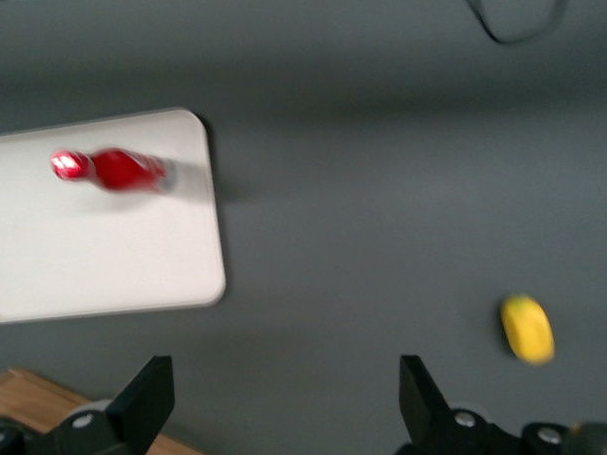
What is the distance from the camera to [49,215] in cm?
54.4

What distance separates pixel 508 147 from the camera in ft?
1.606

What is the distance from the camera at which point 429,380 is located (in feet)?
0.373

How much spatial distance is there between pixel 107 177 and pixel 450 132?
1.354 ft

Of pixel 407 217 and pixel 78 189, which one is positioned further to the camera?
pixel 78 189

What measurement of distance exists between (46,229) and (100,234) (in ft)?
0.264

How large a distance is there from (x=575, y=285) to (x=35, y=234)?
29.26 inches

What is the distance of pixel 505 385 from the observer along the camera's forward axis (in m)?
0.509

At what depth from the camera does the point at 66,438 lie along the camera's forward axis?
93 mm

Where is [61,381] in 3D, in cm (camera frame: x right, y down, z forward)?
(-35.4, 22.6, 55.7)

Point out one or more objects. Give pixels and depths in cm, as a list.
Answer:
- tray (102, 259): 54.4 cm
- bottle (112, 169): 40.8 cm

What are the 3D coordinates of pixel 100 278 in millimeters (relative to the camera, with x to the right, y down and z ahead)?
(-289, 73, 545)

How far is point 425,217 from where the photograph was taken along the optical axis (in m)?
0.504

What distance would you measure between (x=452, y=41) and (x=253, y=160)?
0.976ft

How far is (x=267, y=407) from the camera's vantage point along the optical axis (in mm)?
538

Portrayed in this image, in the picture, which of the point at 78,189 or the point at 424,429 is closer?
the point at 424,429

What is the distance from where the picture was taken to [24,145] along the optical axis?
53.8 centimetres

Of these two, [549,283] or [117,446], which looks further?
[549,283]
